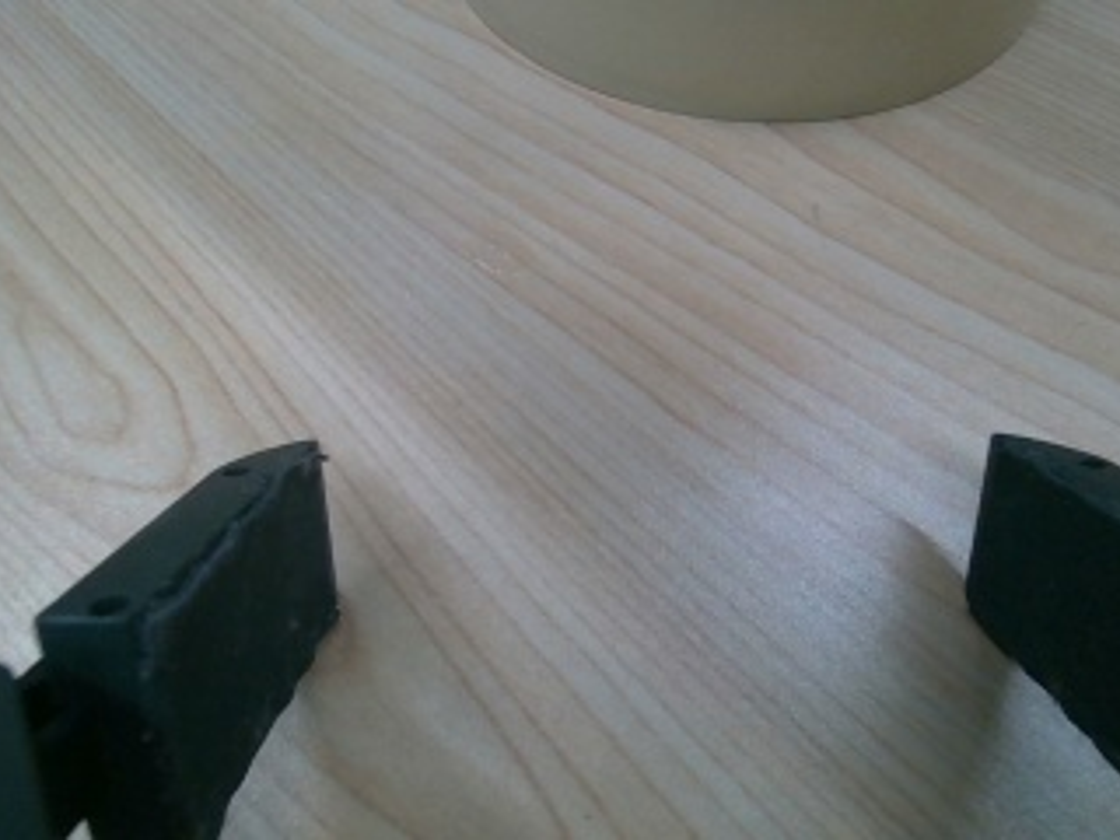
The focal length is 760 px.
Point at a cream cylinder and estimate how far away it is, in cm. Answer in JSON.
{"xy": [747, 43], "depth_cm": 13.1}
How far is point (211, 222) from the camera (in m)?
0.131
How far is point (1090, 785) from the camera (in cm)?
9.0
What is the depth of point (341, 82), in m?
0.149
